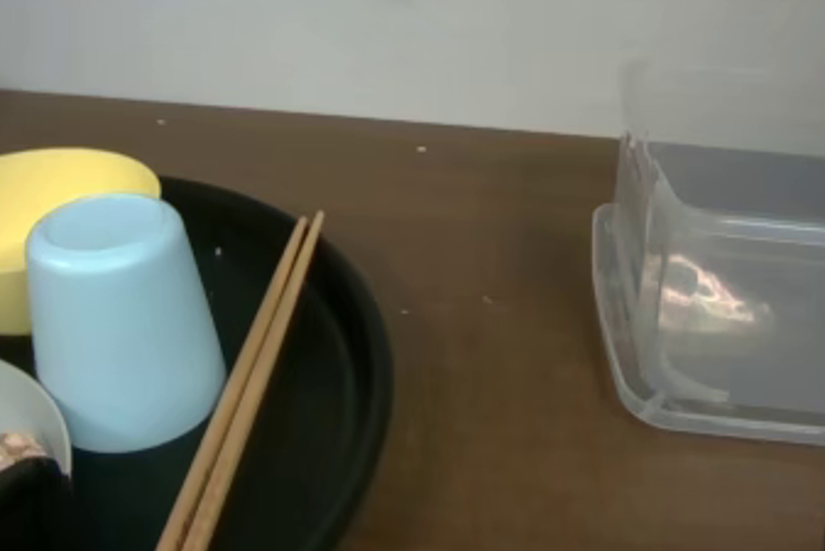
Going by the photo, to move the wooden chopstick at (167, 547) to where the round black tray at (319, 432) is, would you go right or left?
right
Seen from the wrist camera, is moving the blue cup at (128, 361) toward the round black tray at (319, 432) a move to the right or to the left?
right
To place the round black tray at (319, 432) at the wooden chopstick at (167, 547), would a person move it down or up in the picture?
down
